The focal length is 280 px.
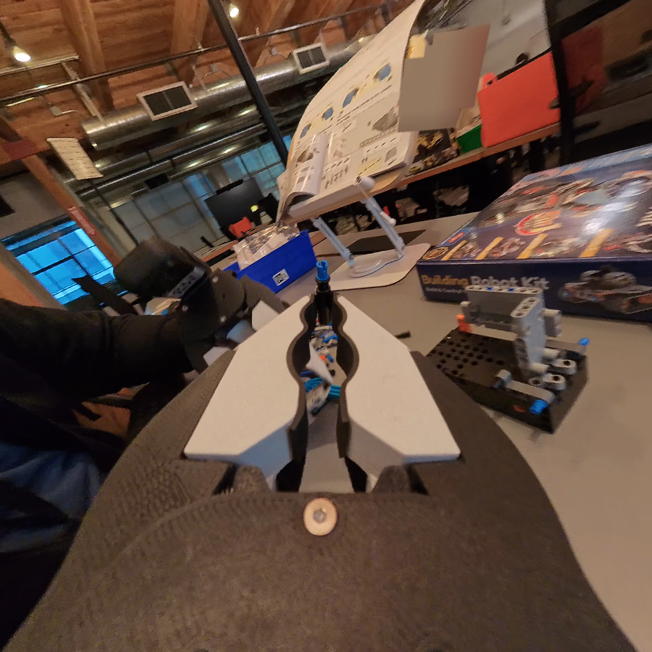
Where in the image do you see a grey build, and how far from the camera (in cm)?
(528, 335), 18.1 cm

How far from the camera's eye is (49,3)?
2709 mm

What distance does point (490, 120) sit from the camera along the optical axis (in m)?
1.423

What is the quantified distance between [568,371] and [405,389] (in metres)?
0.177

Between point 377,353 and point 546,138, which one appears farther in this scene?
point 546,138

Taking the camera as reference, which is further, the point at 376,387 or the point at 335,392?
the point at 335,392

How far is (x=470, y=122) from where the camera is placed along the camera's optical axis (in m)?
1.870

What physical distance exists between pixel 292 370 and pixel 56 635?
0.062 meters

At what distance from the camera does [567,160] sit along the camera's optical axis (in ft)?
3.464

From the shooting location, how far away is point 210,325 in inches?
10.31

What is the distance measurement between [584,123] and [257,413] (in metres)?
1.481

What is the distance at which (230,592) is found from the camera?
41mm

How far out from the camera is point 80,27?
8.799 feet

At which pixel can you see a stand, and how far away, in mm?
[342, 247], 642 mm

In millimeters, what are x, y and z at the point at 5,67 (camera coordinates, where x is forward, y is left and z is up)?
(3118, 3648, 2933)

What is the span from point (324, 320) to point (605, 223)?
29.6cm

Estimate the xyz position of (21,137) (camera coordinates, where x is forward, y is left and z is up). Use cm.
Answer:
(372.6, 413.5, 255.0)

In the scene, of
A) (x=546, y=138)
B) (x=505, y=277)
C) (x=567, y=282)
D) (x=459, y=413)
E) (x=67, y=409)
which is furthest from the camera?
(x=546, y=138)

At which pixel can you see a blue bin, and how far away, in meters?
(275, 260), 0.738 meters

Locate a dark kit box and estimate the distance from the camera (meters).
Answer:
(568, 242), 0.260 meters

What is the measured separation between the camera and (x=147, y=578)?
0.139ft
